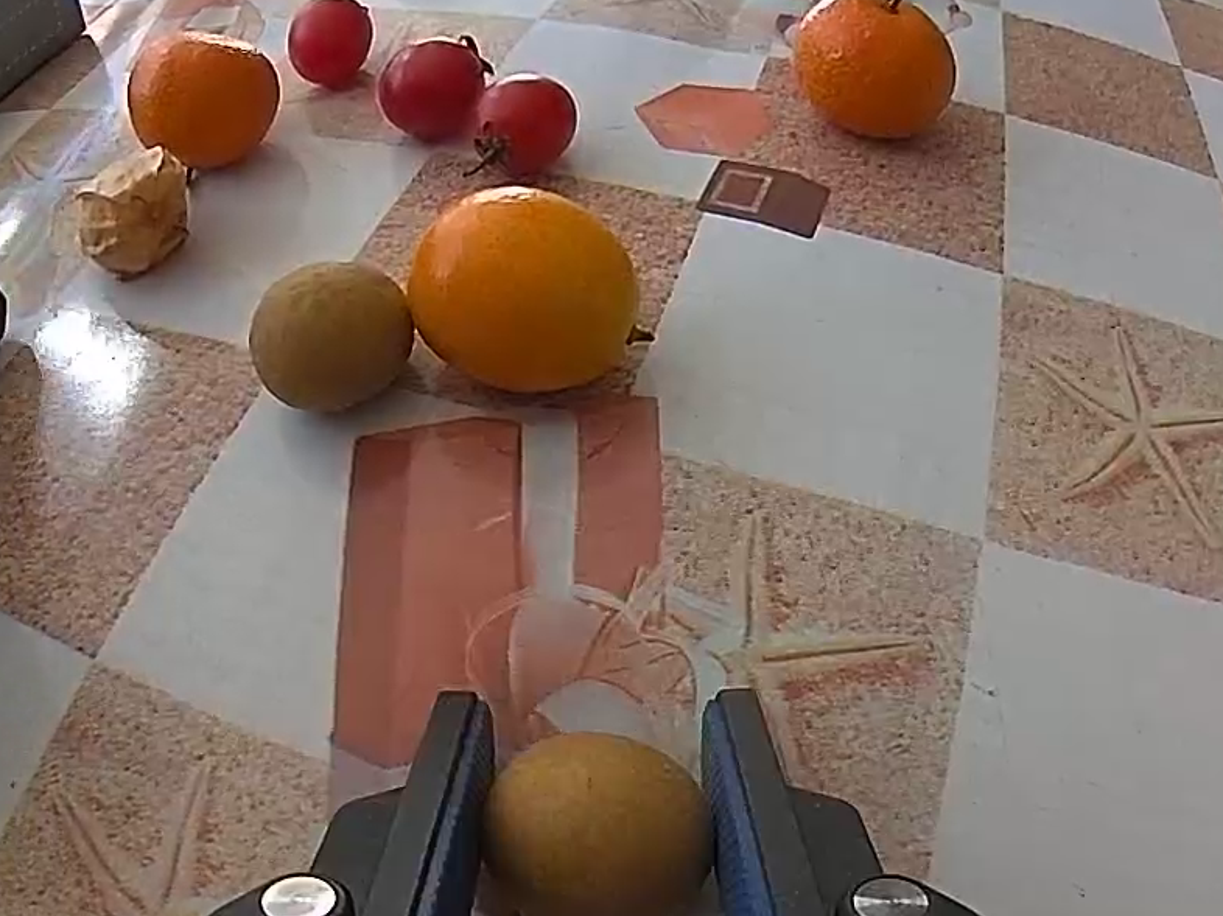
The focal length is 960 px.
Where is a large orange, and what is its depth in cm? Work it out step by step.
Position in the image: (522, 291)
Opposite edges: (422, 240), (627, 342)
Apparent size = √((627 - 422)² + (342 - 240)²) = 229 px
Physical size ≈ 3.7 cm
Distance from the camera = focal length × physical size / apparent size = 960 × 3.7 / 229 = 15.5 cm
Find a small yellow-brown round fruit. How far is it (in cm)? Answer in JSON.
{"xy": [599, 839], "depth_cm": 9.7}
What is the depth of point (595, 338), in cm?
14.8
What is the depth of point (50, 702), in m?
0.129
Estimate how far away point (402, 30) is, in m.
0.240
